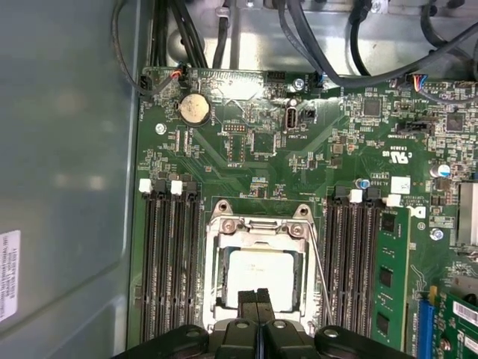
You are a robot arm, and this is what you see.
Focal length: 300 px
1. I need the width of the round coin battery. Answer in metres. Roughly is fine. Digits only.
0.02
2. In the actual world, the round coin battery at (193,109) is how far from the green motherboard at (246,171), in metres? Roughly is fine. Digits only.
0.06
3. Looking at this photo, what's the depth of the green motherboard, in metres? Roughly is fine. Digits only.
0.21
